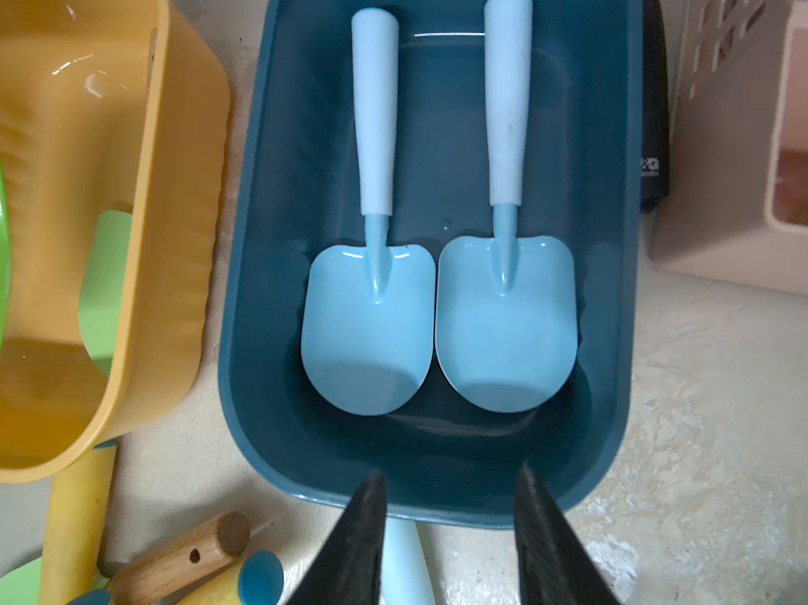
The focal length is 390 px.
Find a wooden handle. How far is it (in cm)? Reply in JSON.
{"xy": [208, 548], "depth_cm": 18.9}
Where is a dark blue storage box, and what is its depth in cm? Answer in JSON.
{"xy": [450, 452], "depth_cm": 19.6}
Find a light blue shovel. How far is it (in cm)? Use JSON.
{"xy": [508, 330], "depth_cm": 19.6}
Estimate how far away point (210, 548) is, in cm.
18.9
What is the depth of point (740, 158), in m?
0.14
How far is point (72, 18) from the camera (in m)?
0.23
